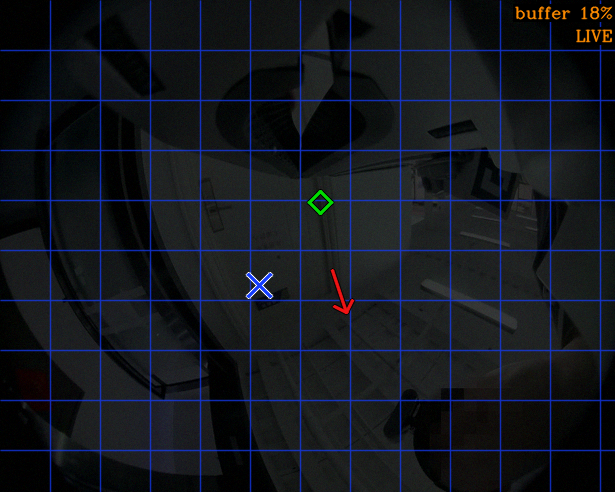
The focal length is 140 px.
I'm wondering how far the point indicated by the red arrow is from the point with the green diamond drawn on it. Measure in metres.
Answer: My estimate is 1.25 m.
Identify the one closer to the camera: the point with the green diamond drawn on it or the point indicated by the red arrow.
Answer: The point with the green diamond drawn on it.
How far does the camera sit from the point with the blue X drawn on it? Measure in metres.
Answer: 1.07 m.
